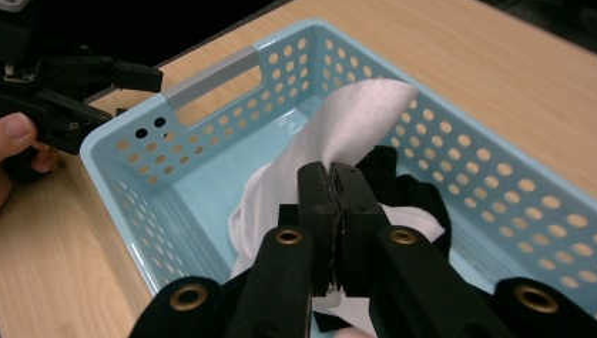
Query: Measure how much further back the point at (574, 136) is relative to the black cloth seen at (416, 197). Report lengths in centimeters. Digits only.
Result: 6.0
Query: Which of the point at (331, 317) and the point at (331, 64) is at the front, depth-wise?
Result: point at (331, 317)
Query: nearer the camera? the point at (36, 134) or the point at (344, 19)
Result: point at (36, 134)
Query: Let me know the depth of the point at (569, 230). Report lengths in centimeters. Digits only.
Result: 18.2
Query: What depth does the camera see the point at (500, 156) at (centimeters)? Digits only.
Result: 19.3
